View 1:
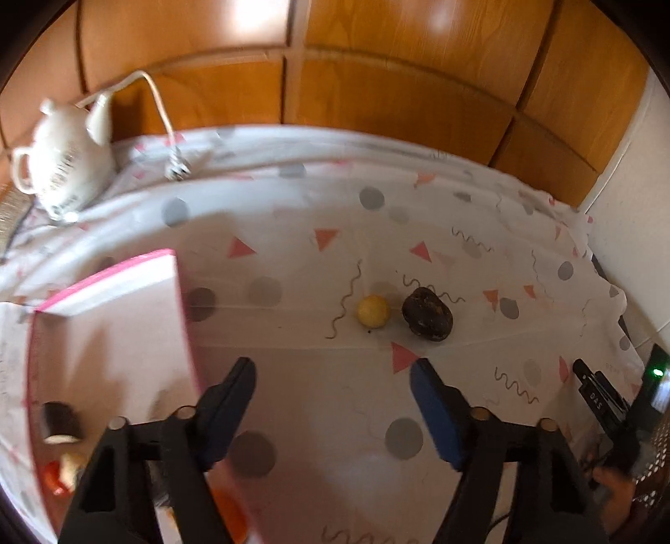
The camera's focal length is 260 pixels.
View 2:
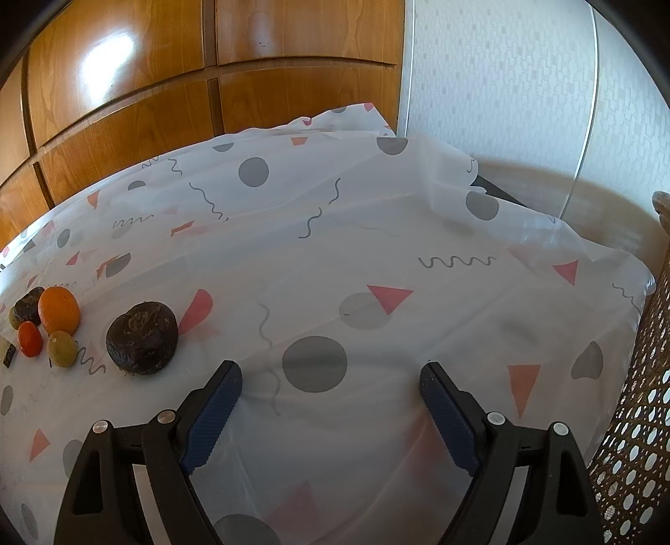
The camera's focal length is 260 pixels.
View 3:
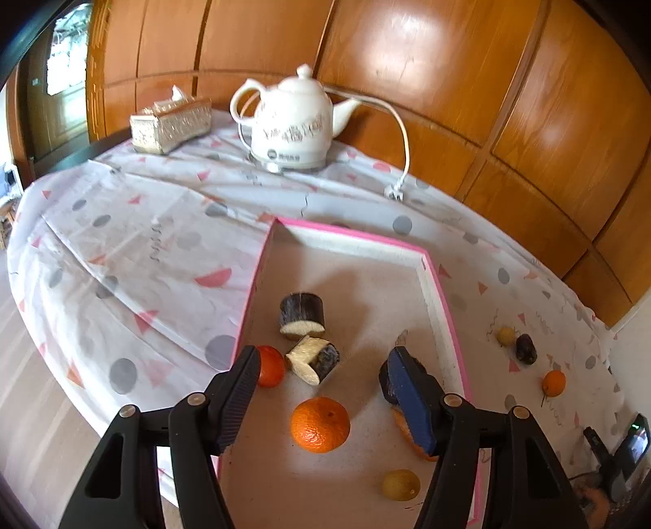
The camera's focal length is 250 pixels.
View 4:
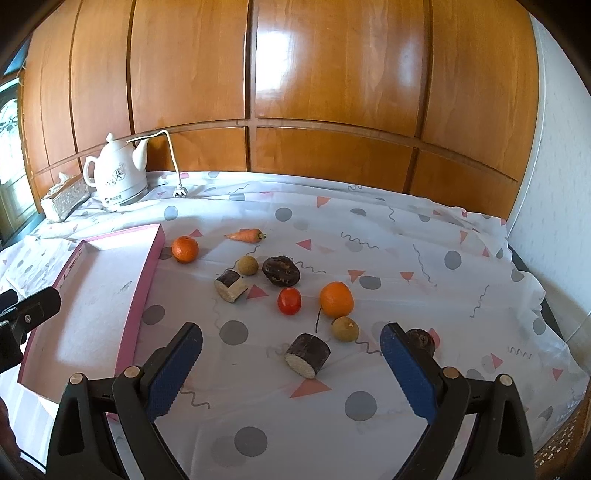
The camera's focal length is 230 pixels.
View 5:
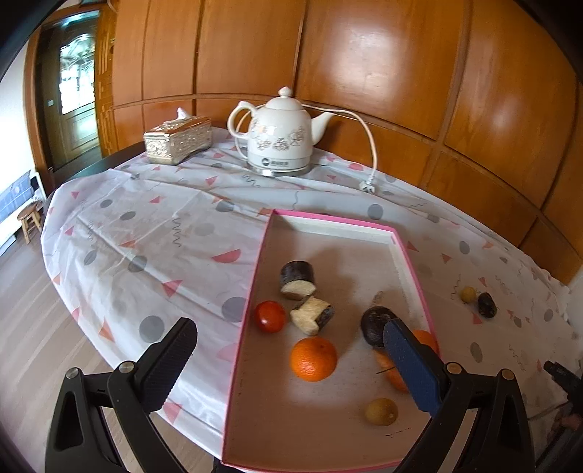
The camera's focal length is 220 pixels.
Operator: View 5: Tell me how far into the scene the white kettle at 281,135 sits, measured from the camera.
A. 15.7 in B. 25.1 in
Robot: A
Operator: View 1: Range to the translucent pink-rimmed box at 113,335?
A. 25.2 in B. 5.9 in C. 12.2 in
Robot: B
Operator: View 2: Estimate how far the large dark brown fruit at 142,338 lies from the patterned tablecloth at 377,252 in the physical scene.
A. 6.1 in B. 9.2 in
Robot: A
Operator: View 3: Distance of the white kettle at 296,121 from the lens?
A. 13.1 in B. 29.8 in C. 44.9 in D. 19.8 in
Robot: A
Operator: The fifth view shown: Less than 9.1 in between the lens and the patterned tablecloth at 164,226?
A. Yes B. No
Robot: B
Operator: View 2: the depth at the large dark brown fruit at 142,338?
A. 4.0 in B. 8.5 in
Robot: A
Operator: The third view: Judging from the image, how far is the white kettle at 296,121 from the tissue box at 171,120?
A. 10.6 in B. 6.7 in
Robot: A
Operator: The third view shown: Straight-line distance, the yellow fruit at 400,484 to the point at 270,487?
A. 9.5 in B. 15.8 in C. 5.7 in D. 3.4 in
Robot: D
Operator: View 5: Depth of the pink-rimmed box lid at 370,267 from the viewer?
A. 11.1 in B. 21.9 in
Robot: A
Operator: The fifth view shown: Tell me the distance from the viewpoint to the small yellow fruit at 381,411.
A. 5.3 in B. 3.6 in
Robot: A
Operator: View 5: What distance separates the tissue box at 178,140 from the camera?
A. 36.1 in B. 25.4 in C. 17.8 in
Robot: C
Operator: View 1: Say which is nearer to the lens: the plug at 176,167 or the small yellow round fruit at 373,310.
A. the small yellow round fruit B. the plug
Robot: A
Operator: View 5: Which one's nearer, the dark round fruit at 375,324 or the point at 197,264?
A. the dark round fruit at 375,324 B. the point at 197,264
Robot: A
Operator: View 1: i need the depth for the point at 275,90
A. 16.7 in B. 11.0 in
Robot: B
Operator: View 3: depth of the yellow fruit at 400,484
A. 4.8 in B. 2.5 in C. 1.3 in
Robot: A
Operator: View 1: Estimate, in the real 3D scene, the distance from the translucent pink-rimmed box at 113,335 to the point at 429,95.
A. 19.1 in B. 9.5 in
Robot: A
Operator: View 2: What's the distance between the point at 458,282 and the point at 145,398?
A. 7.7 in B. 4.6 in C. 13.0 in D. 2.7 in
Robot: A
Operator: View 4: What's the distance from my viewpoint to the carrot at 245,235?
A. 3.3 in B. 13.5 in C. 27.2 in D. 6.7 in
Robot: B
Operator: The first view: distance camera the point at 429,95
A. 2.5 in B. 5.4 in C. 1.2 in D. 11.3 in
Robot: D
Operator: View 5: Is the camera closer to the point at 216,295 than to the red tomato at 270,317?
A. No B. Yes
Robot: A
